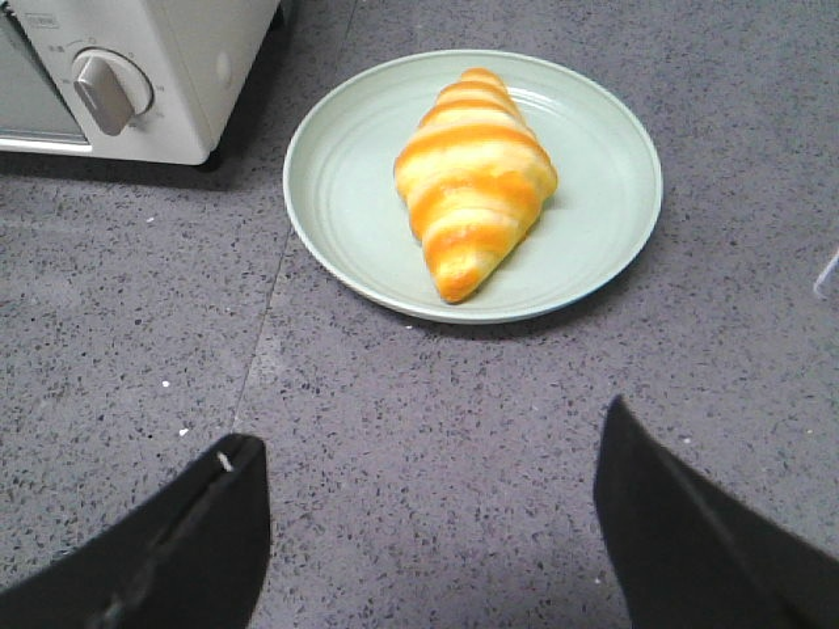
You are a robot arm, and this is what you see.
the bread - width: 7.4 centimeters
